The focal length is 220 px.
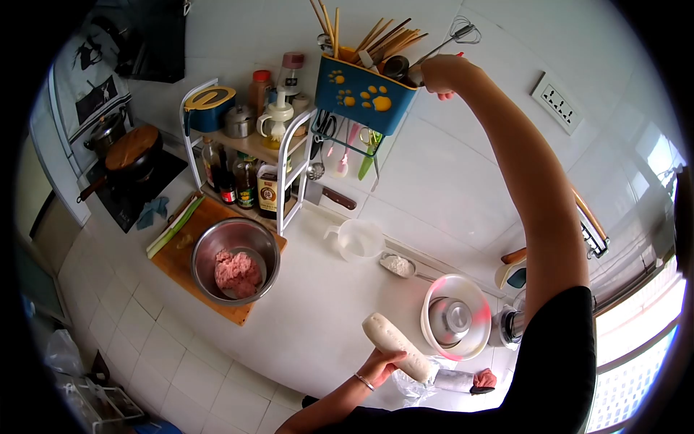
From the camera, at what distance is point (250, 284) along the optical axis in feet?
1.843

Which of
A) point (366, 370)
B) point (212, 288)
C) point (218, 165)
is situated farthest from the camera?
point (218, 165)

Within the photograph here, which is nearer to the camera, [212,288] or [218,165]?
[212,288]

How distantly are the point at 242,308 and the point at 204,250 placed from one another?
19.6cm

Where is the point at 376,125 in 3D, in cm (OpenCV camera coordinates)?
(4.6, -19.6, 42.0)

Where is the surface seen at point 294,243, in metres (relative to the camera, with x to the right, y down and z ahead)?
(-0.198, 0.072, 0.720)

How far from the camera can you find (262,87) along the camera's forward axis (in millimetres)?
467

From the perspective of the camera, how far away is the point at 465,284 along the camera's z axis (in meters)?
0.744

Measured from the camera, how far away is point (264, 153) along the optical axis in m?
0.493

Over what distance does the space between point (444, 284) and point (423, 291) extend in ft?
0.258

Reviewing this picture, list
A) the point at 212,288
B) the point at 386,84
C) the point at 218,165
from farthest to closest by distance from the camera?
the point at 218,165, the point at 212,288, the point at 386,84

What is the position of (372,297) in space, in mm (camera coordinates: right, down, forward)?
(62, 245, 699)

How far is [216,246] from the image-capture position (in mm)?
579

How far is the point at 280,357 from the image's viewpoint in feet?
1.732

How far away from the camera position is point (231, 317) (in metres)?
0.511

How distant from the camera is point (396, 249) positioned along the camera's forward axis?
0.813 m

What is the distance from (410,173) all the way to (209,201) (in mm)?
697

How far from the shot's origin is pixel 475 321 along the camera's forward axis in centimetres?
68.9

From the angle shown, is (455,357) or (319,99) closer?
(319,99)

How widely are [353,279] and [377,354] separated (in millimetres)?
316

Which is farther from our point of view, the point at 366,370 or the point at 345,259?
the point at 345,259

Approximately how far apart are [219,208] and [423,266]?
791 millimetres

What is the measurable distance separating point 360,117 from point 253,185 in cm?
40.2
